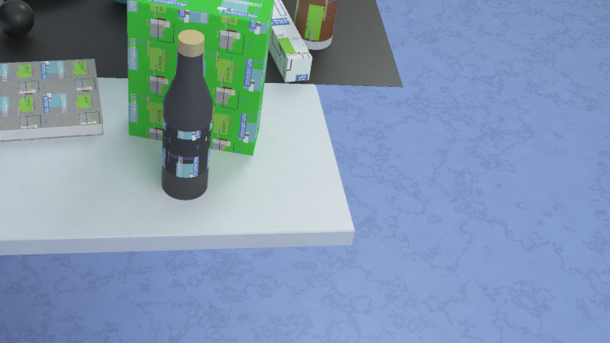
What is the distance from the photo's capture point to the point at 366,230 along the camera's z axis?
2.296m

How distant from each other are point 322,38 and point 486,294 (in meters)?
1.026

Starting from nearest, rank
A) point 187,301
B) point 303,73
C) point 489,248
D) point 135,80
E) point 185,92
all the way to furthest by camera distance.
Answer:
point 185,92 → point 135,80 → point 303,73 → point 187,301 → point 489,248

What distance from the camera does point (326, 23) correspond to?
138.9 cm

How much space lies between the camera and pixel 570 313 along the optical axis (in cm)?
217.3

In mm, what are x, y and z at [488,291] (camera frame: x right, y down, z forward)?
(456, 299, 2192)

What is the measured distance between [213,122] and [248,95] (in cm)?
6.9

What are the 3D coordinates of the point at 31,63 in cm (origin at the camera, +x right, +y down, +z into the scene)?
(-39.6, -15.6, 126.4)

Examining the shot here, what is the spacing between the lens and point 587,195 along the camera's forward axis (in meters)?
2.511

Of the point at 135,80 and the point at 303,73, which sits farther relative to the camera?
the point at 303,73

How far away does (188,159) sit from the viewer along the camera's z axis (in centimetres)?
108.1

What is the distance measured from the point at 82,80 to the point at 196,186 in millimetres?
269

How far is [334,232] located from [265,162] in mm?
151

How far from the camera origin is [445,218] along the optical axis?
2.366m

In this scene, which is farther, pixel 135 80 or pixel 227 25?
pixel 135 80

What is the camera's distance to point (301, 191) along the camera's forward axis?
1168mm

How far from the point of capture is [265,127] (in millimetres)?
1257

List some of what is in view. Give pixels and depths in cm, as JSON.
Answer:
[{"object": "bottle", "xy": [187, 123], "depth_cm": 104.2}, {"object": "box", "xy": [287, 44], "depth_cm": 134.1}]
